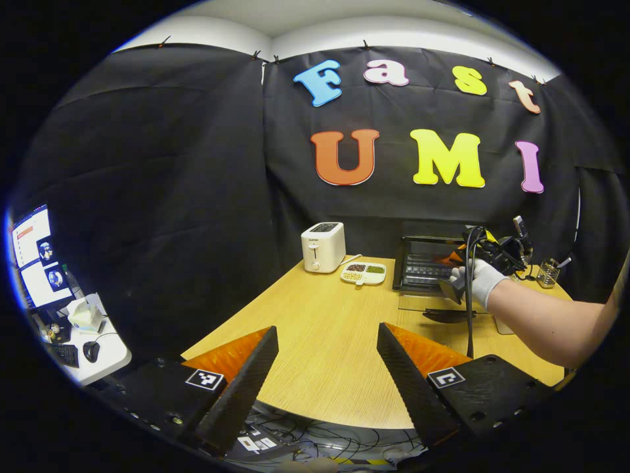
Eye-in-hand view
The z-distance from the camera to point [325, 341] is 39.9 cm.
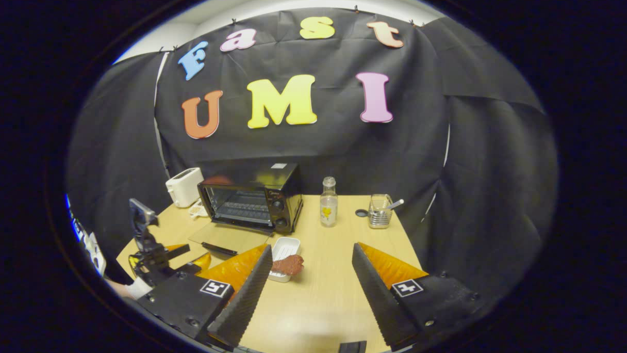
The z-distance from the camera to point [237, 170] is 66.4 cm.
